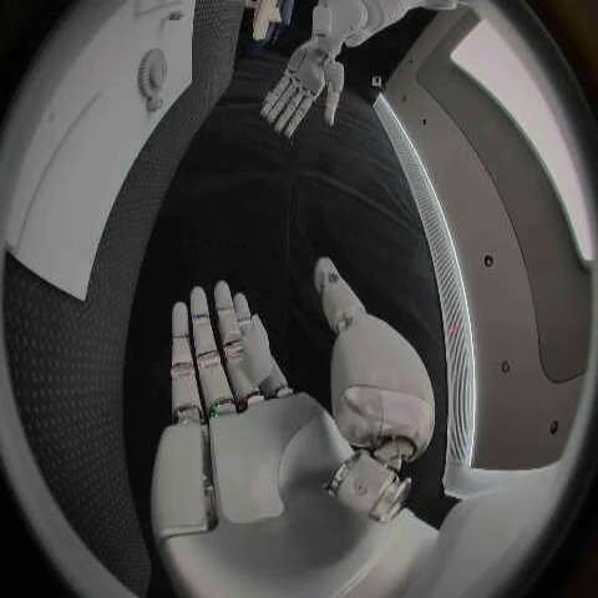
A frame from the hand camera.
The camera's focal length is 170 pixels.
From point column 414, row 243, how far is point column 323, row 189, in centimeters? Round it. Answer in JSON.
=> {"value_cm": 76}
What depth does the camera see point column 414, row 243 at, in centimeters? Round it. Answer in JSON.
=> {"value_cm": 103}
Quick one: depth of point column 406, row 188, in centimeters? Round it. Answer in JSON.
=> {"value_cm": 130}
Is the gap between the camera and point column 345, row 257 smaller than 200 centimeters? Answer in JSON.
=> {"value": true}
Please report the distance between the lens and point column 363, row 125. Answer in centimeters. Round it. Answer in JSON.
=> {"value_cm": 152}
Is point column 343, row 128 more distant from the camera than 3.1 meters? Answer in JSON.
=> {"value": false}
